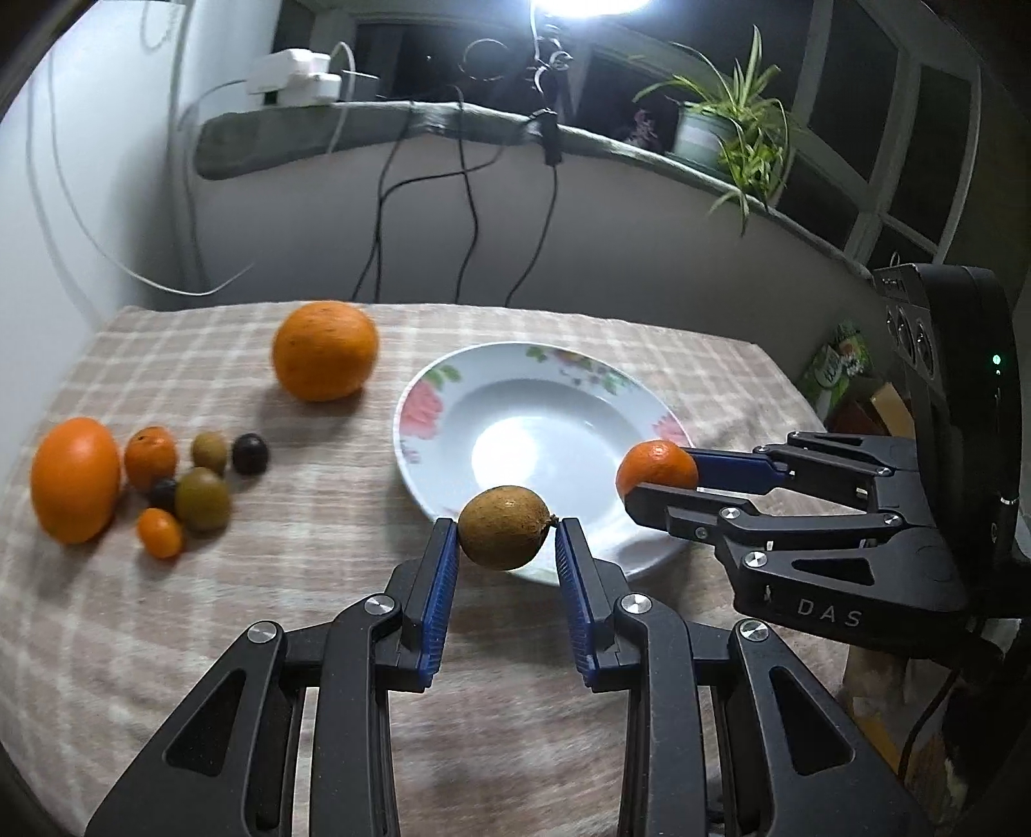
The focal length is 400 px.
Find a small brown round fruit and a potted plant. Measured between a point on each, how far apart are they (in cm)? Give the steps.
Small brown round fruit: at (502, 527), depth ~ 10.8 cm
Potted plant: at (732, 152), depth ~ 32.5 cm
Difference in the image plane ~ 44.1 cm
Depth difference = 32.5 - 10.8 = 21.7 cm
Straight-line distance = sqrt(difference in the image plane**2 + depth difference**2) = sqrt(44.1**2 + 21.7**2) = 49.1 cm
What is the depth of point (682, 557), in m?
0.202
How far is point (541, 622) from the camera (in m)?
0.164
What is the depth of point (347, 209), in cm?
39.0
